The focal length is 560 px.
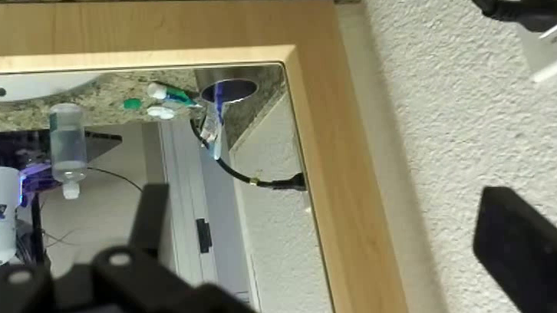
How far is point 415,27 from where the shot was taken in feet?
1.791

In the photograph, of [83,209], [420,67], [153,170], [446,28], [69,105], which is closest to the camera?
[446,28]

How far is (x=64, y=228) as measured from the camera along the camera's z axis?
186.3 centimetres

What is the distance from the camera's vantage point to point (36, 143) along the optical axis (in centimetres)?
131.2

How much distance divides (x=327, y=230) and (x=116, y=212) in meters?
1.554

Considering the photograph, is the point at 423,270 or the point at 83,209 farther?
the point at 83,209

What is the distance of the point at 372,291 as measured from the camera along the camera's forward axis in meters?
0.527

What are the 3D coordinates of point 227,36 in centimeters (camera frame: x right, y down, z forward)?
(-5.1, -12.0, 55.5)

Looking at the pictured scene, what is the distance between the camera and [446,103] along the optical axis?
1.700 ft

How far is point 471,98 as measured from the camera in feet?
1.603

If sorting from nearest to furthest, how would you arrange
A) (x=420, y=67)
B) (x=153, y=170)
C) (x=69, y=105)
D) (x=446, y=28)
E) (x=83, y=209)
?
(x=446, y=28) → (x=420, y=67) → (x=69, y=105) → (x=83, y=209) → (x=153, y=170)

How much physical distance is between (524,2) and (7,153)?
1272mm

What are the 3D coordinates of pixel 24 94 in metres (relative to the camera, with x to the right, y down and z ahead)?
(-0.425, -0.103, 0.901)

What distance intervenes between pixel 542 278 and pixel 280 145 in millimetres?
636

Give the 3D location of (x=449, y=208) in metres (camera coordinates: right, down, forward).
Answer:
(0.152, 0.046, 0.527)

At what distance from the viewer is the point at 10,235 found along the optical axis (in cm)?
142.5

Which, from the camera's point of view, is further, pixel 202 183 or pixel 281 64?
pixel 202 183

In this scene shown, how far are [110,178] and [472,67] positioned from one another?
1705 mm

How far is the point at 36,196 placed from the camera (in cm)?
175.2

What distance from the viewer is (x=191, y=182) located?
2.246 metres

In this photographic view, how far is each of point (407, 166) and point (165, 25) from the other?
277 mm

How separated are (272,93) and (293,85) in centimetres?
15.1

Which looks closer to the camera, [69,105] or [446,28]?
[446,28]
